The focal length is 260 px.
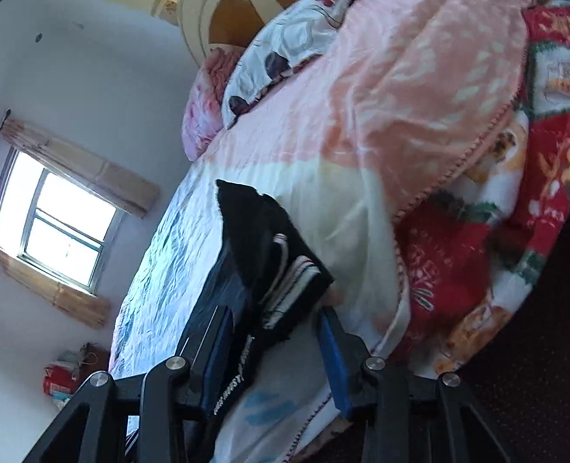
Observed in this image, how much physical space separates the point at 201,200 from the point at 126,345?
25.49 inches

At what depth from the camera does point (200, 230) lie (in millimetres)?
581

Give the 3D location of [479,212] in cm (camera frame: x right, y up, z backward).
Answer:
(9.6, 1.0, -10.4)

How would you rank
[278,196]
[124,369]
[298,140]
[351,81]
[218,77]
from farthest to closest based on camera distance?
[218,77], [124,369], [298,140], [278,196], [351,81]

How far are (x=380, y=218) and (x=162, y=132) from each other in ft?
8.15

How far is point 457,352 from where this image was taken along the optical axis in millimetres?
92

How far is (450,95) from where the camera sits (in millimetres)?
115

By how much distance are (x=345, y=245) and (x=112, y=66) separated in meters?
2.77

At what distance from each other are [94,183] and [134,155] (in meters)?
0.45

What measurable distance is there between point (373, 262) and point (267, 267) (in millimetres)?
46

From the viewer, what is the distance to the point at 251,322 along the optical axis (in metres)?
0.12

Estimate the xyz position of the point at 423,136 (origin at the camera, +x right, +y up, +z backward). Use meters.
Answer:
(0.071, 0.049, -0.115)

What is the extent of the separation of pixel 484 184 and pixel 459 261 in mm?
44

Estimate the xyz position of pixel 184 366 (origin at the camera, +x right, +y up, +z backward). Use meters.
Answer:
(-0.031, -0.042, -0.069)

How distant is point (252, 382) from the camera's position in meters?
0.12

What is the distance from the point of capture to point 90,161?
1.82 metres

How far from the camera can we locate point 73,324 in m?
2.04

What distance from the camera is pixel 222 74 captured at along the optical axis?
40.64 inches

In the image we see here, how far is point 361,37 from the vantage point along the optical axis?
0.786ft

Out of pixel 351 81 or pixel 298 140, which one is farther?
pixel 298 140

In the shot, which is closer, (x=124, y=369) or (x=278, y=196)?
(x=278, y=196)

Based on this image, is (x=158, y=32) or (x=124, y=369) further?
(x=158, y=32)

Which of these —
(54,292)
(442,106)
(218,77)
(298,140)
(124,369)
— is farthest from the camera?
(54,292)
